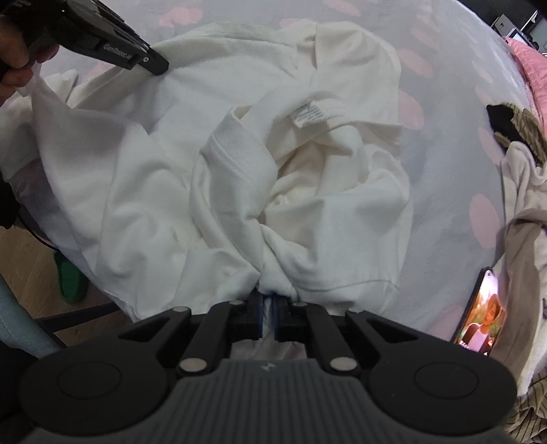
Let me know the depth of the white shirt seen at (239,191). -> 13.5 cm.
Which one's nearer, the spot at (222,338) or the spot at (249,144)? -> The spot at (222,338).
Please verify whether the lens is less than 50 cm from the spot at (469,212). (yes/no) -> Yes.
the depth at the spot at (196,121)? -> 20.4 cm.
Next: depth of the spot at (480,269) minus depth of the spot at (233,310). -> 11.9 cm.
how far is it the spot at (128,301) to the white shirt seen at (239,191) -> 9.6 cm.
